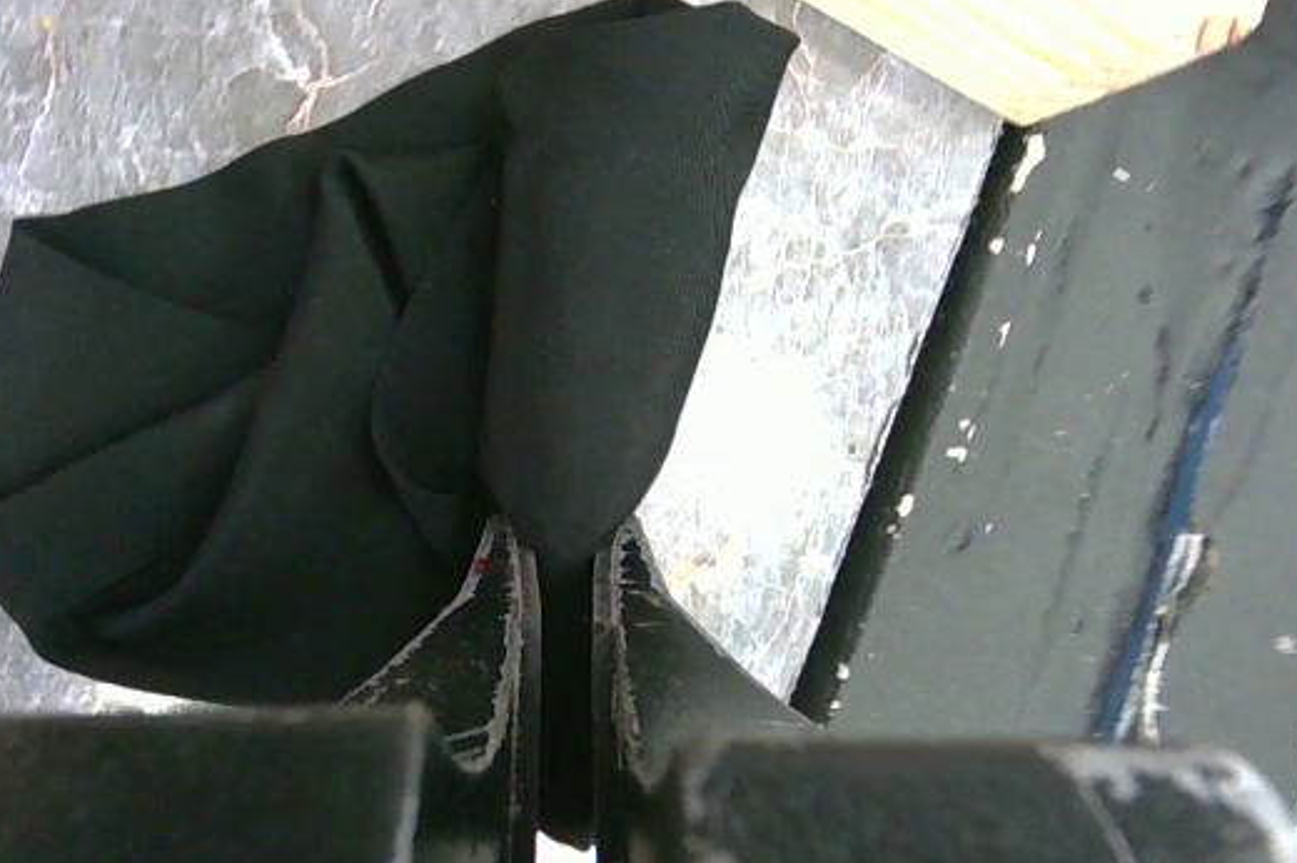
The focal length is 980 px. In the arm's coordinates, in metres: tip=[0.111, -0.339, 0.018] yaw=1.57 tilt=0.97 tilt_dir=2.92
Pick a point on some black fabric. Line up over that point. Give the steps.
Black fabric: pixel (263, 387)
Going straight down, the gripper lands at: (555, 535)
Offset right in the picture ≈ -0.045 m
Offset up in the picture ≈ 0.022 m
Picture right, in the arm's axes = (cos(yaw), sin(yaw)) = (cos(1.57), sin(1.57)) = (0.001, 1.000)
Picture up, in the arm's axes = (-sin(yaw), cos(yaw)) = (-1.000, 0.001)
Move = offset right × picture right + offset up × picture up = -0.045 × (0.001, 1.000) + 0.022 × (-1.000, 0.001) = (-0.022, -0.045) m
Goal = tip + move = (0.111, -0.339) + (-0.022, -0.045) = (0.089, -0.384) m
Length of the move = √((-0.022)² + (-0.045)²) = 0.050 m
Lined up before the move (within 0.02 m)? 0.050 ≥ 0.02, so no
